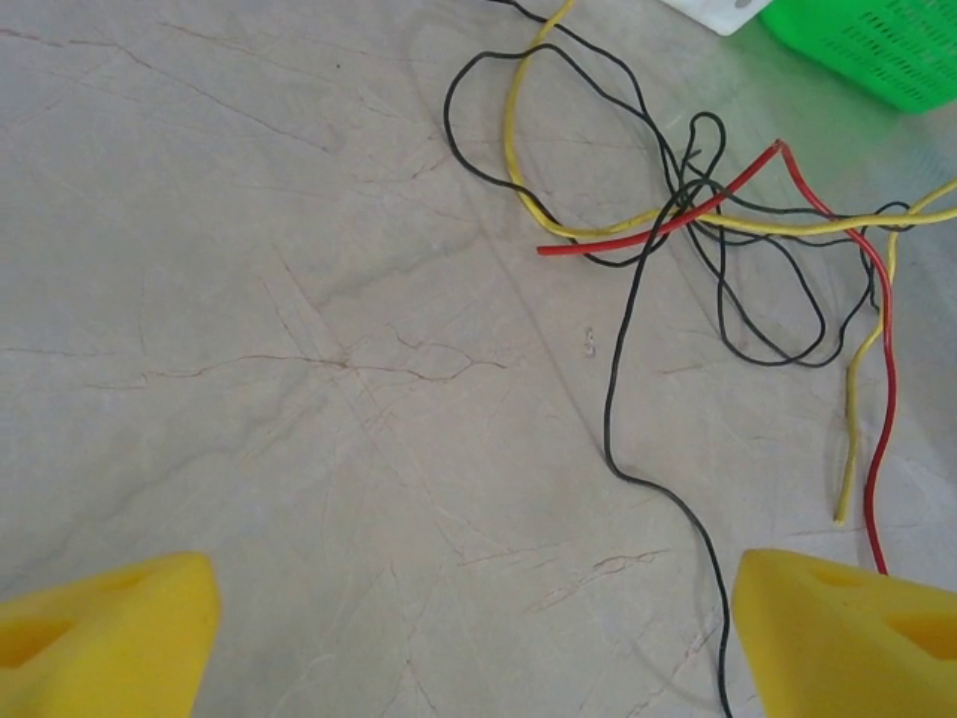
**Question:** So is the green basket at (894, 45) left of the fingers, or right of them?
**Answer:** Right, as far as I can tell.

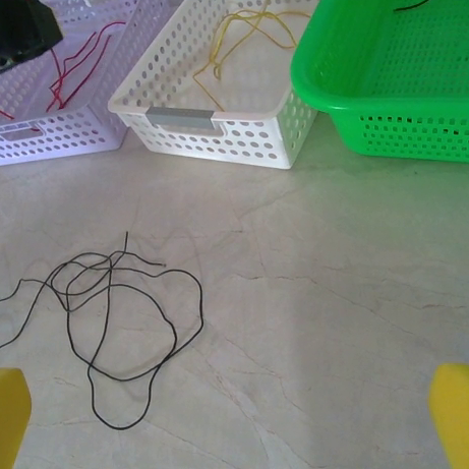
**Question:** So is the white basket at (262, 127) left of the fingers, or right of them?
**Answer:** Right, as far as I can tell.

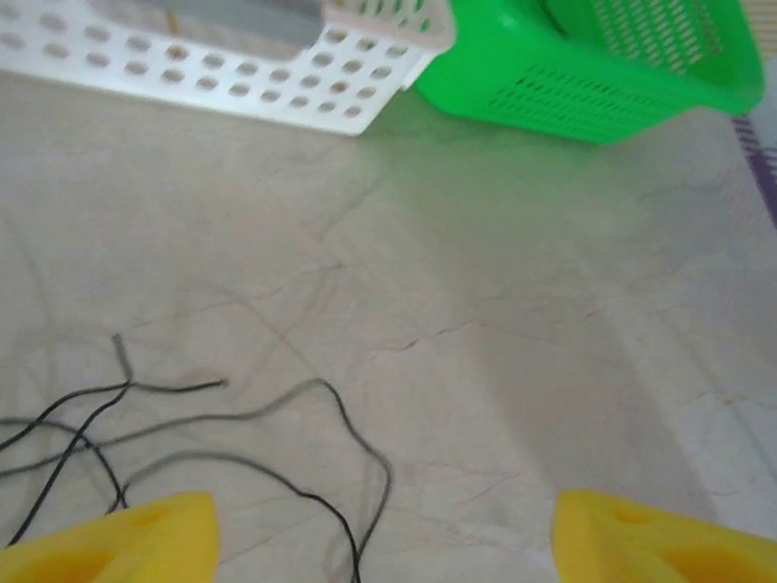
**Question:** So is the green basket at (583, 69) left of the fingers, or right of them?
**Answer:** Right, as far as I can tell.

